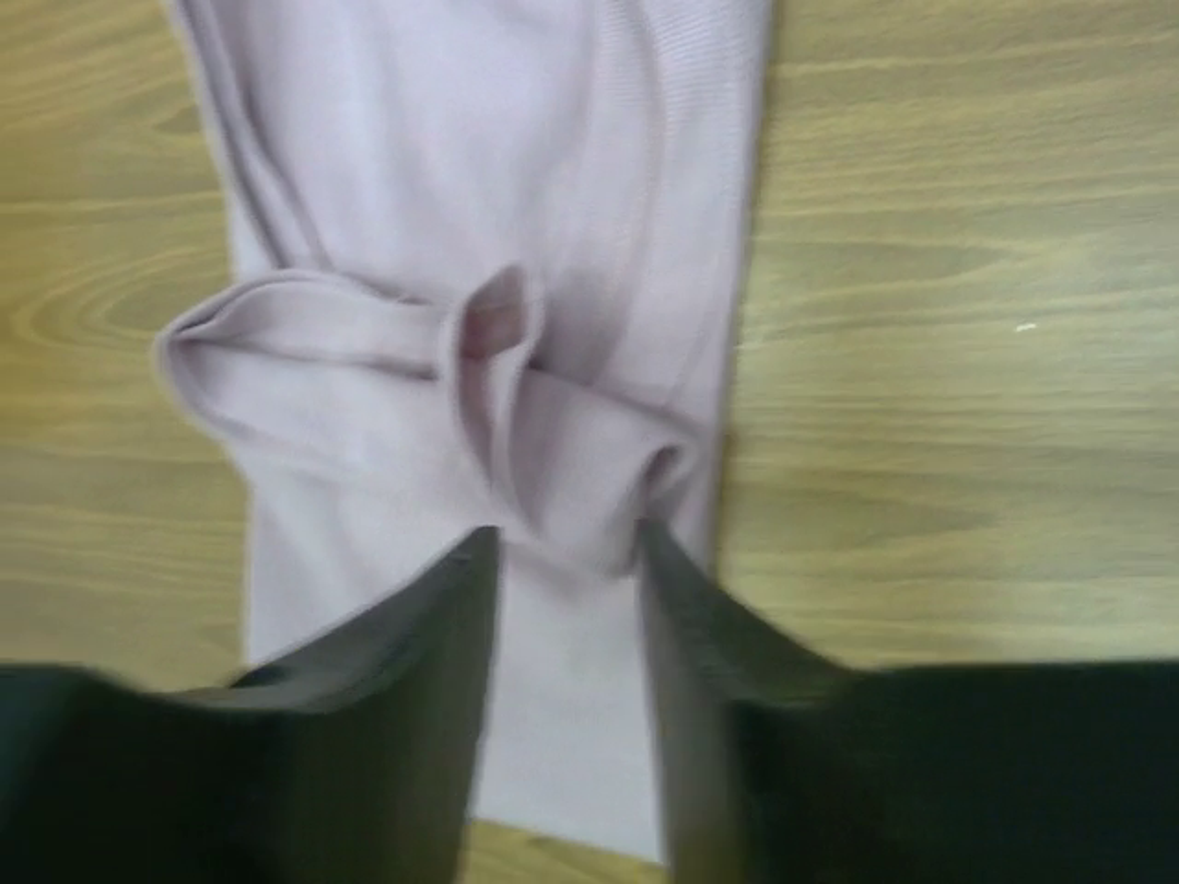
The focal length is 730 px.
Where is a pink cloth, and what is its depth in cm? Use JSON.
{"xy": [489, 197], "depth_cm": 24.7}
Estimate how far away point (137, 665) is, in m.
0.351
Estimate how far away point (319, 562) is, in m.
0.267
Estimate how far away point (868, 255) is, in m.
0.206
